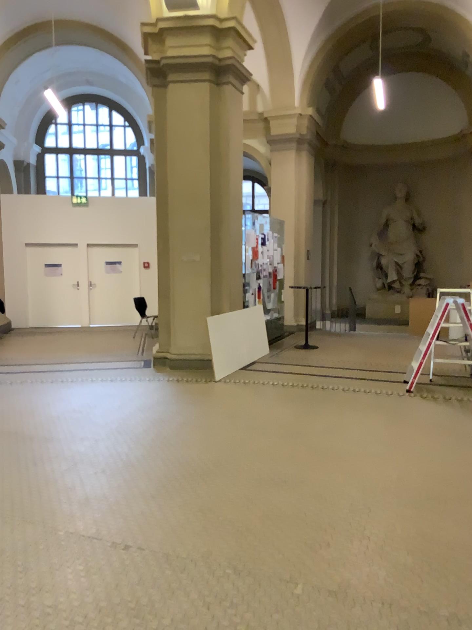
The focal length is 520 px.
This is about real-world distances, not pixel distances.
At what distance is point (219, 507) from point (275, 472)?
2.15ft

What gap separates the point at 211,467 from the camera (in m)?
3.81

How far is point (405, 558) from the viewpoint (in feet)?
8.68

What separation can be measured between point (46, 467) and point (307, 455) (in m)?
1.96

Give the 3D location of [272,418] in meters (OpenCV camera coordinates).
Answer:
(0.34, 1.00, 4.96)

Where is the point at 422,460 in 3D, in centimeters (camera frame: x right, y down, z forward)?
(141, 111, 394)

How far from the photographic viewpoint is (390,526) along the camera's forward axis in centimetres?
296

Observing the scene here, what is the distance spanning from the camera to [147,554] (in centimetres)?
269

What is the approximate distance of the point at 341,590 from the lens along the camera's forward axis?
7.87 feet

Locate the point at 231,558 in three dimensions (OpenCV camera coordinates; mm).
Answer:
(-30, 1249, 2646)

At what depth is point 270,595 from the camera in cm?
237

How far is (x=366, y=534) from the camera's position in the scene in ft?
9.46

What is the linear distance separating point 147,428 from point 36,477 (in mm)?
1193

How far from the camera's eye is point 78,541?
9.23 ft

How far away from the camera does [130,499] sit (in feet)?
10.8
